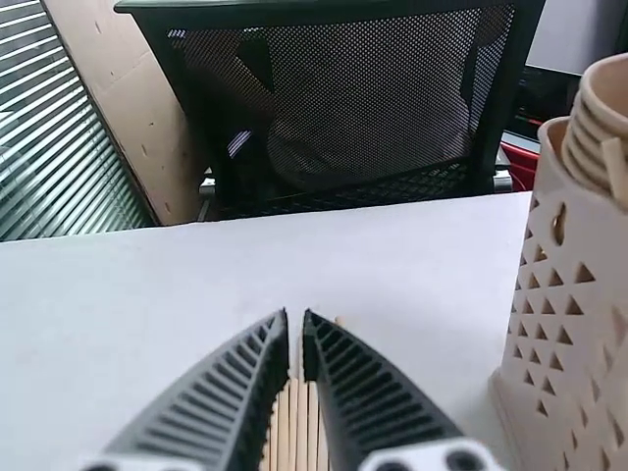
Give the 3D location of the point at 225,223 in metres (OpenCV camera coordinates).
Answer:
(-0.076, -0.008, 0.417)

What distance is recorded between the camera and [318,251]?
37.2 cm

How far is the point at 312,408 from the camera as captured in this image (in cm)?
25.9

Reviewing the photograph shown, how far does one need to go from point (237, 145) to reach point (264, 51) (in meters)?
0.138

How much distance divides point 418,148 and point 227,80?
0.872 ft

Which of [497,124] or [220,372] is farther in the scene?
[497,124]

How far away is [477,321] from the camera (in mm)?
303

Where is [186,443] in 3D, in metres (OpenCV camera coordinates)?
(-0.023, 0.040, 0.086)

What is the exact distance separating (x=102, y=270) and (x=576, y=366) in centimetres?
35.0

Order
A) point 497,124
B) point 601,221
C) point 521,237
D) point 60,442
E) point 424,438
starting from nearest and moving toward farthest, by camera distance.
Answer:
point 424,438, point 601,221, point 60,442, point 521,237, point 497,124

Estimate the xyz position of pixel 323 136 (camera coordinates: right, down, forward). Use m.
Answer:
(0.023, -0.127, 0.591)

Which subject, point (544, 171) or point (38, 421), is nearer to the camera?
point (544, 171)

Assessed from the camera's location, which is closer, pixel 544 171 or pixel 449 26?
pixel 544 171

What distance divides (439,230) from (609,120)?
0.249 m

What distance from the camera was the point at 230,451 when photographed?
0.279 ft

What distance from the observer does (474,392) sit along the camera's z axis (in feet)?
0.866

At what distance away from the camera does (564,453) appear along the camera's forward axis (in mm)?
184

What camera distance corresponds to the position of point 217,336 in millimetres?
309

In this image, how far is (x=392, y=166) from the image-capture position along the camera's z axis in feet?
2.055

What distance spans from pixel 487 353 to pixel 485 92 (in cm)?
37.8

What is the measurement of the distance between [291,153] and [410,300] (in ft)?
1.128

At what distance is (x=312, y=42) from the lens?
49.7cm

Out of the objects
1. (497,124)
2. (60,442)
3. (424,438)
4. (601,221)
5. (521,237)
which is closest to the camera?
(424,438)
